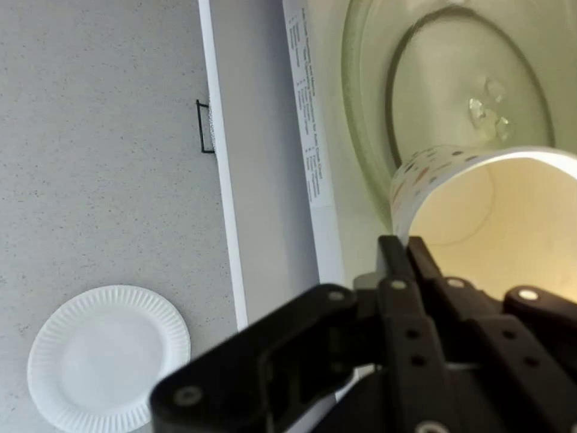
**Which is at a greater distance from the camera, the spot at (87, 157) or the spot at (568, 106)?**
the spot at (87, 157)

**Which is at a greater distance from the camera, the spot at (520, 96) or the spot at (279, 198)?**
the spot at (520, 96)

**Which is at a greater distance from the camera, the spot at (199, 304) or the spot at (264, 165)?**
the spot at (199, 304)

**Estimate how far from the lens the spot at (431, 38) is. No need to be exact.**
approximately 31cm

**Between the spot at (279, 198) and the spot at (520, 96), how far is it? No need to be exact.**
approximately 21cm

